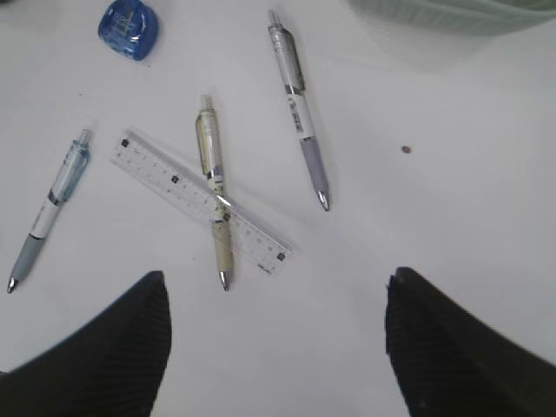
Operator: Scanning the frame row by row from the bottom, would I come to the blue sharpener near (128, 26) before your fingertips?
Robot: no
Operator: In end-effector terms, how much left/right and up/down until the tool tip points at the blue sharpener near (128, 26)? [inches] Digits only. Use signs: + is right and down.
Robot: [-4.0, -2.1]
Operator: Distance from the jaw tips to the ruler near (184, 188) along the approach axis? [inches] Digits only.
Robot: 7.9
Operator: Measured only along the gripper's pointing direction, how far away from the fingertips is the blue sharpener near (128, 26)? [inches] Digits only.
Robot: 9.3
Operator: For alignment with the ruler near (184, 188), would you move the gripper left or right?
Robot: left
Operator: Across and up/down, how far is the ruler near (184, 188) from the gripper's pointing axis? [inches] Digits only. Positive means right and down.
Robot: [-2.6, 2.4]
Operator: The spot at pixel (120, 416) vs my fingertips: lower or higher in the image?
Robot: lower
